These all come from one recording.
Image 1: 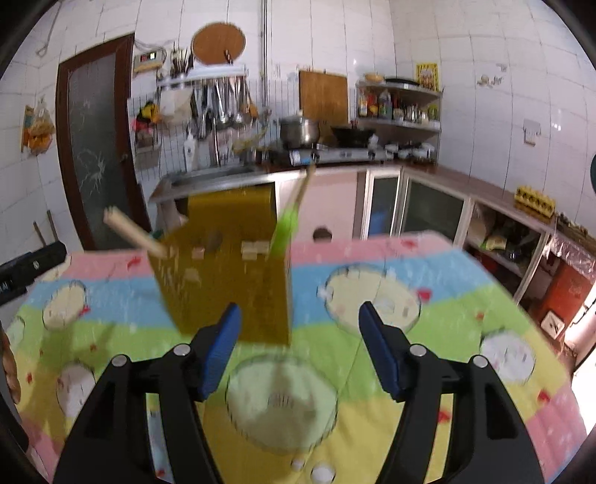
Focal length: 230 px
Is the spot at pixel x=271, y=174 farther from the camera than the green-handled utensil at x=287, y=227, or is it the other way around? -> the spot at pixel x=271, y=174
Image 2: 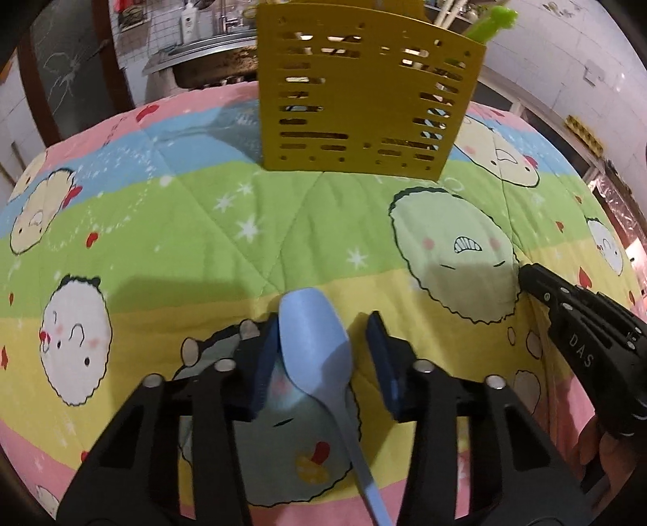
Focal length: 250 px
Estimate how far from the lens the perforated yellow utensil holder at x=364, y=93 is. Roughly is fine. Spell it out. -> fourteen centimetres
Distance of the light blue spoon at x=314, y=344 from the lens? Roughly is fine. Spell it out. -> eleven centimetres
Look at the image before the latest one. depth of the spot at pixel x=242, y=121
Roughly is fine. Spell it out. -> one hundred thirty-one centimetres
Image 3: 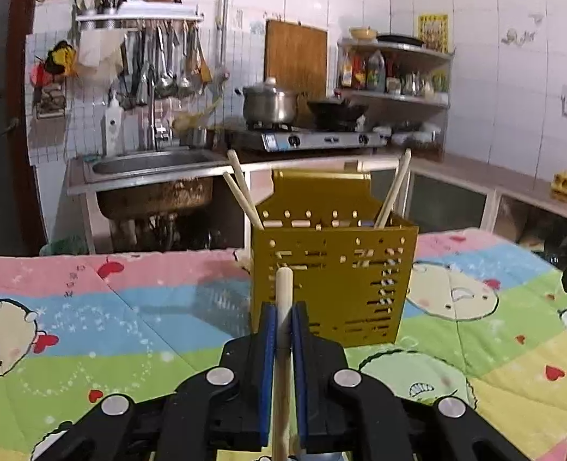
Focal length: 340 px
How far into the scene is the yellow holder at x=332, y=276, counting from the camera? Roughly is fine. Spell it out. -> thirty centimetres
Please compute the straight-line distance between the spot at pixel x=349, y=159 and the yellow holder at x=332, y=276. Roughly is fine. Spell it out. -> one hundred twenty-three centimetres
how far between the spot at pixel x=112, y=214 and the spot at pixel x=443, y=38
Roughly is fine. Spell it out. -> two hundred eighteen centimetres
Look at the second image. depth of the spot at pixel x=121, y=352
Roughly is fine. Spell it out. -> ten centimetres
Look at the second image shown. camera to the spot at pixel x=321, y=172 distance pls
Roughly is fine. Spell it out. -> nineteen centimetres
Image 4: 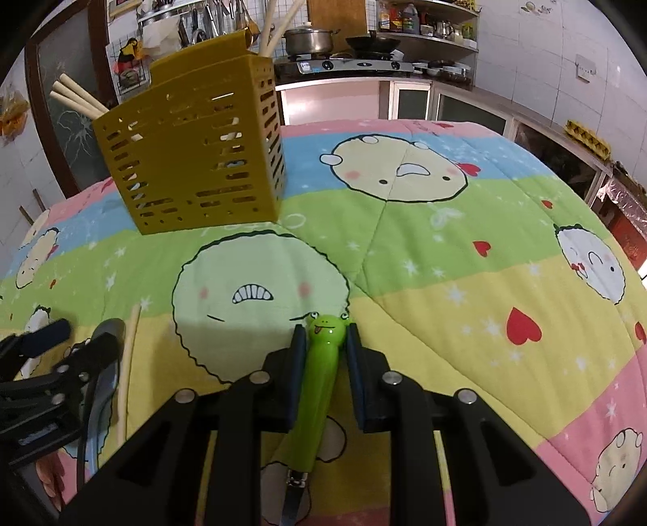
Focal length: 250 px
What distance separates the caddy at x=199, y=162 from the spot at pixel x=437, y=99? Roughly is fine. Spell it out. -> one hundred fifty-one centimetres
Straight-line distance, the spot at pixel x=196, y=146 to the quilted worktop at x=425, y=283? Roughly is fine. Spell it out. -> eighteen centimetres
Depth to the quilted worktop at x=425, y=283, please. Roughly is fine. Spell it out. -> fourteen centimetres
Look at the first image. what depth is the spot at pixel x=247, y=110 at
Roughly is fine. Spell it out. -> one hundred thirty centimetres
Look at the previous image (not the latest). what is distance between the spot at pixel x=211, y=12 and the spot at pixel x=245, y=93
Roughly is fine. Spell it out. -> fifty-three centimetres
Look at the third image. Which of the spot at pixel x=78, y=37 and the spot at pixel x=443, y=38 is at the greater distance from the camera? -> the spot at pixel x=443, y=38
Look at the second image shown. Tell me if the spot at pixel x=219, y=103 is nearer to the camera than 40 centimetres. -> yep
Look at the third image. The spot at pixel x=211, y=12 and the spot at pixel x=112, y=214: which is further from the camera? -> the spot at pixel x=211, y=12
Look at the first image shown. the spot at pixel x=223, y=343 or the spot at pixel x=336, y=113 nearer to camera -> the spot at pixel x=223, y=343
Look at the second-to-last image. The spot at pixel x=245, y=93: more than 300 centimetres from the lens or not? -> nope
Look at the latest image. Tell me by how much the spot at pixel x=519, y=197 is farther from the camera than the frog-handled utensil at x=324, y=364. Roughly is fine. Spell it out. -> nine centimetres
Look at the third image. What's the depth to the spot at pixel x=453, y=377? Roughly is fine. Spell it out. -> twenty-eight centimetres
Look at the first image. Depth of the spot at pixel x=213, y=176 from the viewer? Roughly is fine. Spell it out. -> one hundred fourteen centimetres
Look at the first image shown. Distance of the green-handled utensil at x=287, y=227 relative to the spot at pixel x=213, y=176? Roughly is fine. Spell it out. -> one hundred twelve centimetres
